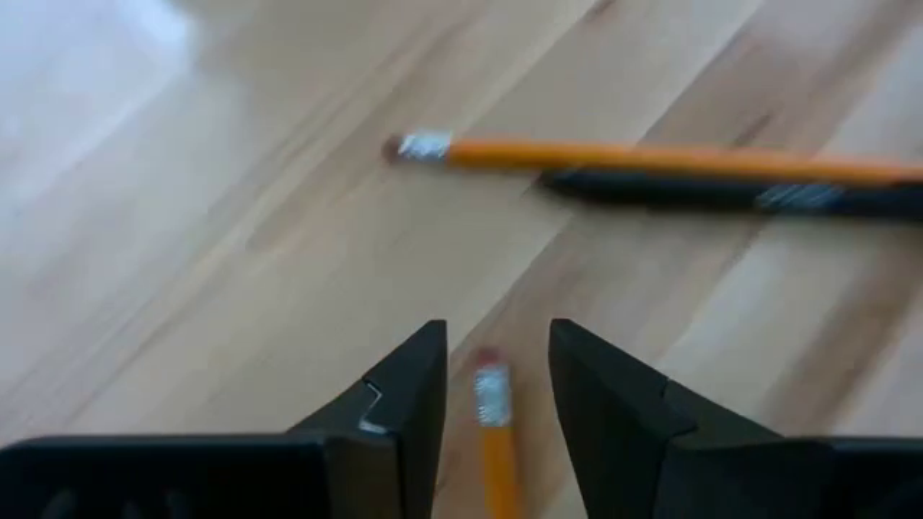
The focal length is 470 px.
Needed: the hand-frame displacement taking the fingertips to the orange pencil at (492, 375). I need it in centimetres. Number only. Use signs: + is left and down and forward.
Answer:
+0.3, +1.8, +1.5
